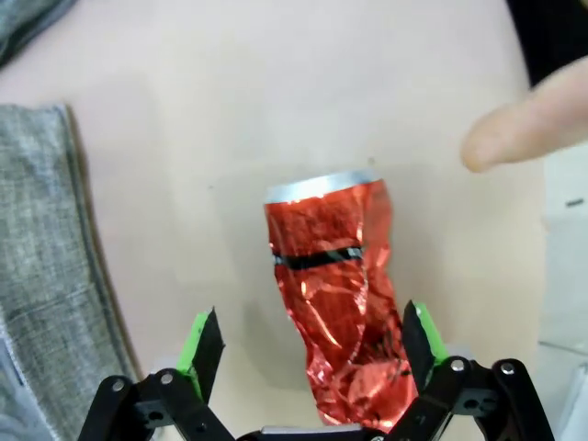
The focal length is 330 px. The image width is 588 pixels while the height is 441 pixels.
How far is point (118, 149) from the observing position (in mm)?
183

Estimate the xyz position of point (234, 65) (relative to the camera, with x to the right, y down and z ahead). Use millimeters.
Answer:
(-31, -86, 162)

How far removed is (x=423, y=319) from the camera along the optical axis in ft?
0.395

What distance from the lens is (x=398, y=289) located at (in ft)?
0.533

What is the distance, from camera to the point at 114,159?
0.184 metres

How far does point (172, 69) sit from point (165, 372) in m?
0.158

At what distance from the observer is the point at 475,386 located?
83mm

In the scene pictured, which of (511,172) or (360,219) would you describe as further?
(511,172)

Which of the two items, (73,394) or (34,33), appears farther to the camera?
(34,33)

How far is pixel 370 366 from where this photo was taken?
4.86 inches

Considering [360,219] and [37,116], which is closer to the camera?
[360,219]

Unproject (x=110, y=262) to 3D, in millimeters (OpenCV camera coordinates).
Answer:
(-117, 21, 195)

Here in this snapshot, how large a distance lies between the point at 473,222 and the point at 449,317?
0.050 meters

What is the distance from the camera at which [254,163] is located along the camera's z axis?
0.168 m

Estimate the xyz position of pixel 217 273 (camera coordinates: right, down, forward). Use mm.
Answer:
(-41, 24, 181)

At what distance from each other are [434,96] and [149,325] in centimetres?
21.0

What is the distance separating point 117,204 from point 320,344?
147 millimetres

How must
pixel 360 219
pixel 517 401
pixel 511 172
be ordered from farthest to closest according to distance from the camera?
pixel 511 172 → pixel 360 219 → pixel 517 401

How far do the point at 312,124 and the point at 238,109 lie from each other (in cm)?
4.0

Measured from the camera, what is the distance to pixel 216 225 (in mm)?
177

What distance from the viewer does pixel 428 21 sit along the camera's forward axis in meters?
0.139

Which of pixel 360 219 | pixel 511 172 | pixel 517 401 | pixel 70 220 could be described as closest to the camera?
pixel 517 401

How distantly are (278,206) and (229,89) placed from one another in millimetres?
84
